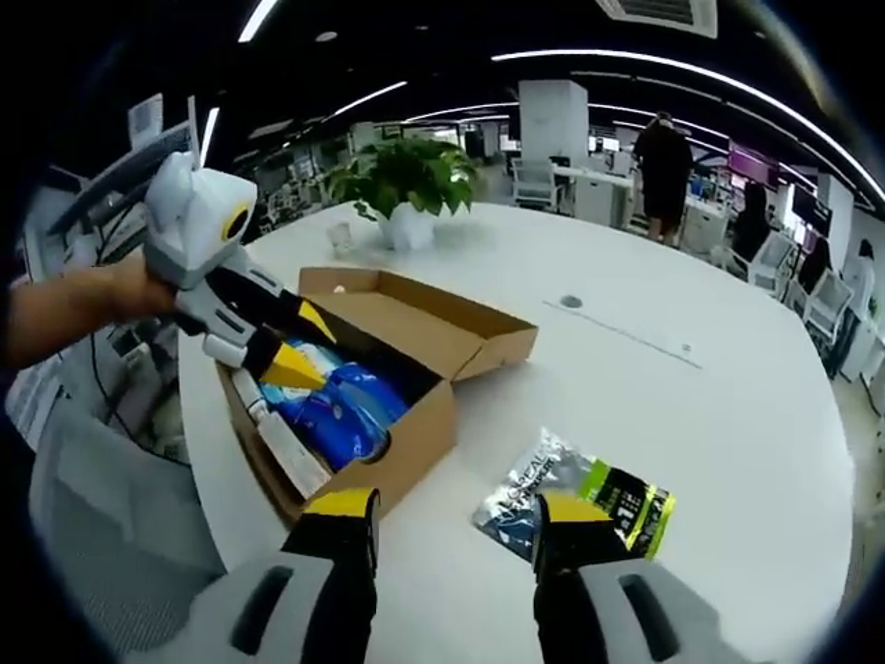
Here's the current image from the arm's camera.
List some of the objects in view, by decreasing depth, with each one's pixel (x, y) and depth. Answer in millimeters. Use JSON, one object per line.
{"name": "white office chair", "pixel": [534, 186], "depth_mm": 2739}
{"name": "white office chair", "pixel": [635, 222], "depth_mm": 2304}
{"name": "green potted plant", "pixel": [400, 184], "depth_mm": 559}
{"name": "brown cardboard box", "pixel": [425, 339], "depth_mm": 324}
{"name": "blue plastic package", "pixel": [349, 419], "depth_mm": 255}

